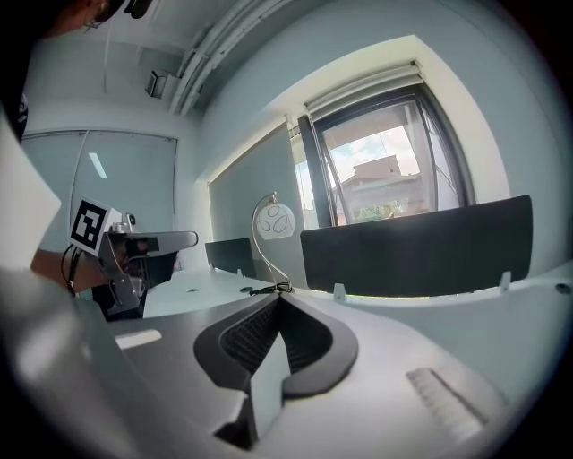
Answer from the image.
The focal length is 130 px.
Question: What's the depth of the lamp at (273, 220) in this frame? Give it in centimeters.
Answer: 40.5 cm

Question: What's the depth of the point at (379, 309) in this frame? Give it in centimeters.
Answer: 30.5 cm

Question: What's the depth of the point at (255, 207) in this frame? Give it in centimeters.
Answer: 92.2 cm

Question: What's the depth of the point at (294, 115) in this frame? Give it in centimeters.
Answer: 74.1 cm

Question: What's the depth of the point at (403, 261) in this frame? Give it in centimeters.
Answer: 28.8 cm

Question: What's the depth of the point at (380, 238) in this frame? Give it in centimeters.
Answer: 32.6 cm

